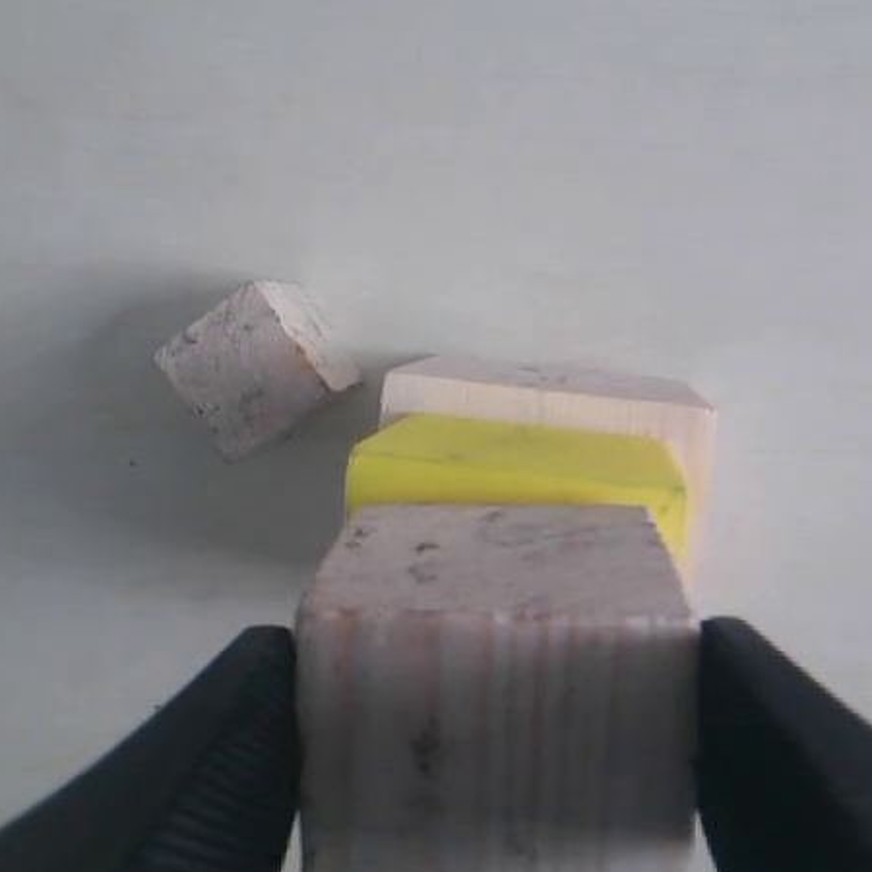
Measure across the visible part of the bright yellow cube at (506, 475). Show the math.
Physical span ≈ 5.9 cm
Endpoints: (354, 453), (688, 502)
Span in the image = √((688 − 354)² + (502 − 453)²) = 338 px
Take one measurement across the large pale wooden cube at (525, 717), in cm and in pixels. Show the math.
Physical span ≈ 4.4 cm
Endpoints: (299, 717), (692, 717)
Span in the image = 692 − 299 = 393 px
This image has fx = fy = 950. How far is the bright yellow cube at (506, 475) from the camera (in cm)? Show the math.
Distance from the camera = focal length × physical span ÷ span in the image = 950 × 5.9 ÷ 338 = 16.6 cm
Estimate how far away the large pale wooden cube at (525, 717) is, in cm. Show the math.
Distance from the camera = focal length × physical span ÷ span in the image = 950 × 4.4 ÷ 393 = 10.6 cm
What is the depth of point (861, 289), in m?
0.29
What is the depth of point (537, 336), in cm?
30.3
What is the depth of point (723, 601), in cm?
30.5
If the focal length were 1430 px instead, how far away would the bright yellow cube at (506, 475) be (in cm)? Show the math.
Distance from the camera = focal length × physical span ÷ span in the image = 1430 × 5.9 ÷ 338 = 25.0 cm
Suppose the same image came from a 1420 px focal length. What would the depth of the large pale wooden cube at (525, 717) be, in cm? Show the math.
Distance from the camera = focal length × physical span ÷ span in the image = 1420 × 4.4 ÷ 393 = 15.9 cm
